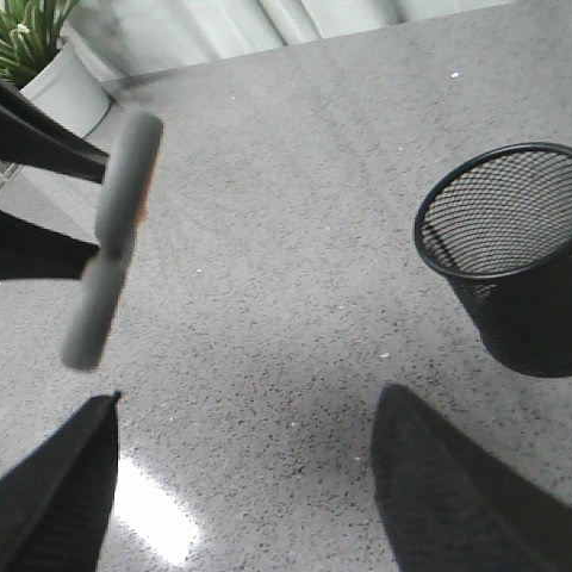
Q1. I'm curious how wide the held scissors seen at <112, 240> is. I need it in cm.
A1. 1.1 cm

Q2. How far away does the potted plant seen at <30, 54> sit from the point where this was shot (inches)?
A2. 38.4 in

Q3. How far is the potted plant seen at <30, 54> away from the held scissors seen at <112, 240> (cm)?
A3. 94.4 cm

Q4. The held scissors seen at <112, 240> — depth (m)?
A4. 0.162 m

